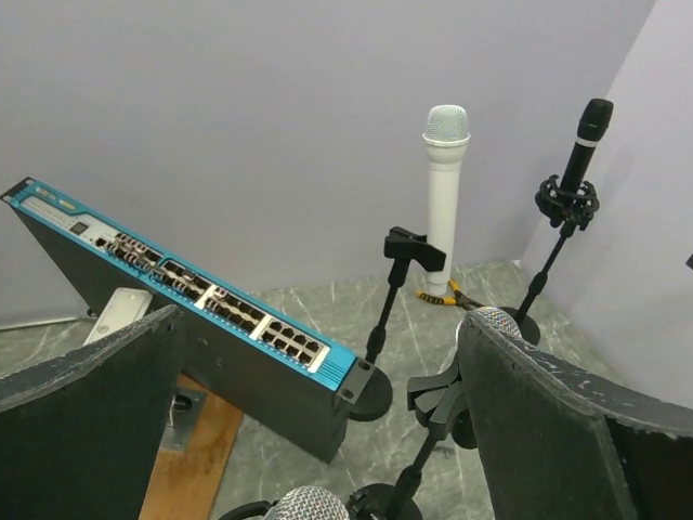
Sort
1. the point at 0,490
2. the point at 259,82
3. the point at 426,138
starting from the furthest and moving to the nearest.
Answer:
the point at 259,82 > the point at 426,138 > the point at 0,490

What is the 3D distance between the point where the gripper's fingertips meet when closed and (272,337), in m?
0.31

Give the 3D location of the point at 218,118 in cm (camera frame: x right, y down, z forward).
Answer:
(-18.8, -20.6, 68.0)

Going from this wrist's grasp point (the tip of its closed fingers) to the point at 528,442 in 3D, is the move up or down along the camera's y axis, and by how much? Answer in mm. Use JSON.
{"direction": "down", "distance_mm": 18}

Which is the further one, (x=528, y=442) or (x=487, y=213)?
(x=487, y=213)

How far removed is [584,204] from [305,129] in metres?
0.50

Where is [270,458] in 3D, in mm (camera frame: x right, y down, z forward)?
(-108, 281, 656)

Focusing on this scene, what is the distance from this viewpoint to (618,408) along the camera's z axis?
0.241 feet

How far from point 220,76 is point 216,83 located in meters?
0.01

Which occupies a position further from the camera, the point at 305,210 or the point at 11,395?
the point at 305,210

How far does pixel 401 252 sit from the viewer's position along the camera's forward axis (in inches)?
22.98

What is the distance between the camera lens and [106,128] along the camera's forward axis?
24.86 inches

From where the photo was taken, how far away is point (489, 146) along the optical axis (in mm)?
914

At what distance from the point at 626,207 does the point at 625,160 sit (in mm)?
90

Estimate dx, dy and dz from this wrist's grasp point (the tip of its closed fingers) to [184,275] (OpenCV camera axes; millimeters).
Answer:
(-158, -2, 329)

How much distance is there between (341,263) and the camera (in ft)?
3.16

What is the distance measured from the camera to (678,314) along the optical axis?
84.8 cm

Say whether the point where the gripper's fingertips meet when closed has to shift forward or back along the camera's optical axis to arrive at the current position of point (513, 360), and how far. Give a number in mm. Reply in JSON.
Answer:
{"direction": "back", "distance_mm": 46}

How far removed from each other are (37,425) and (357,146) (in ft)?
2.50

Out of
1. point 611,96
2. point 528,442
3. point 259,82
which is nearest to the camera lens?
point 528,442

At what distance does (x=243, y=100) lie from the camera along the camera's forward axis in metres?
0.68

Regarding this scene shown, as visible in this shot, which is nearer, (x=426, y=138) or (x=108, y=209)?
(x=426, y=138)

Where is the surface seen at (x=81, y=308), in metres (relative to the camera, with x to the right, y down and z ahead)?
(-0.454, 0.082, 0.789)

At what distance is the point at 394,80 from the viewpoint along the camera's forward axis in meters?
0.75

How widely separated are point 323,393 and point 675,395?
0.77m

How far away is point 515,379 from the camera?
0.331 feet

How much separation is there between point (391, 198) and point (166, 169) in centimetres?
41.3
